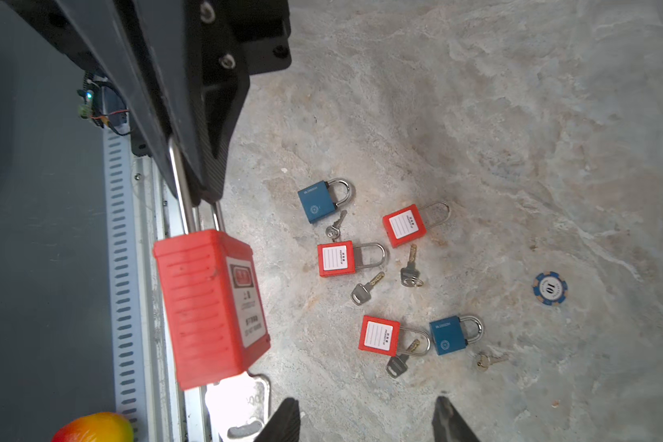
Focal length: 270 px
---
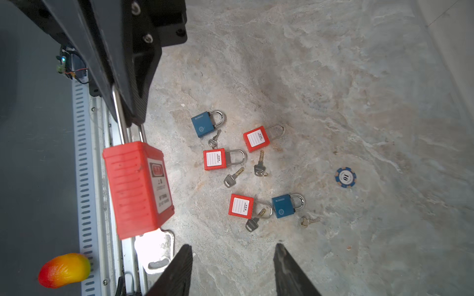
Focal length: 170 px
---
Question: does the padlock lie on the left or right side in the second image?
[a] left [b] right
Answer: [a] left

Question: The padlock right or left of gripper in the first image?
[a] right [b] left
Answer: [b] left

